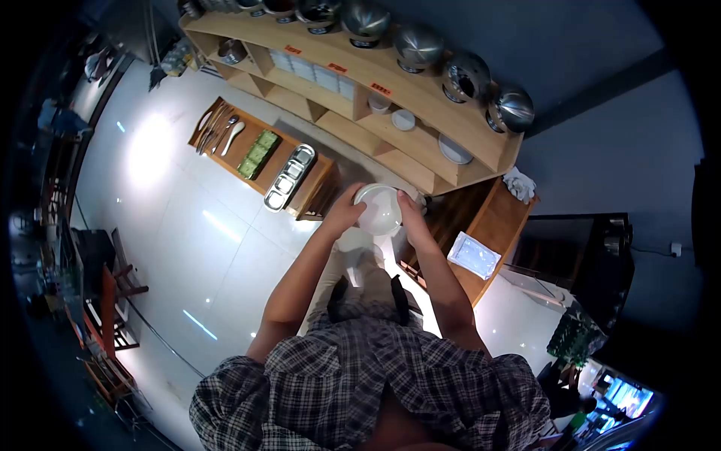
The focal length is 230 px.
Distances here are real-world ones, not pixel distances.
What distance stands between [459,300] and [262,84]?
1678 millimetres

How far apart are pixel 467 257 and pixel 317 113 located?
47.71 inches

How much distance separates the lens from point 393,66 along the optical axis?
693 mm

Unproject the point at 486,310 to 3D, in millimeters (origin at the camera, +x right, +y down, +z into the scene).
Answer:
(1248, 912, 1881)

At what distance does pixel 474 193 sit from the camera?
100.4 cm

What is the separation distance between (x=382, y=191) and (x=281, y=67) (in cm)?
101.7

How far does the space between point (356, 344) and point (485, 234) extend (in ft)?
2.679

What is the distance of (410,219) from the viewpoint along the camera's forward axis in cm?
44.8

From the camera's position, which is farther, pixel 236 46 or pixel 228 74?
pixel 228 74

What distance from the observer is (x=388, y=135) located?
3.530 ft

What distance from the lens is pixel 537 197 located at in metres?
0.861

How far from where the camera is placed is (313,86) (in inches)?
41.18

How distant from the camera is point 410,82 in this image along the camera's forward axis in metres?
0.693

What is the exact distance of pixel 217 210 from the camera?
166.7cm

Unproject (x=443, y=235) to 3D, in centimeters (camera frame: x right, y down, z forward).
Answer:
(41.1, 9.1, 107.6)

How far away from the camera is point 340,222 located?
1.435 ft

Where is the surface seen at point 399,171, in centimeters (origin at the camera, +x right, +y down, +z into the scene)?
(25.4, -29.7, 145.9)

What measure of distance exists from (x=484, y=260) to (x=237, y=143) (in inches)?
44.23

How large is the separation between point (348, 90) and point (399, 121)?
28.7cm
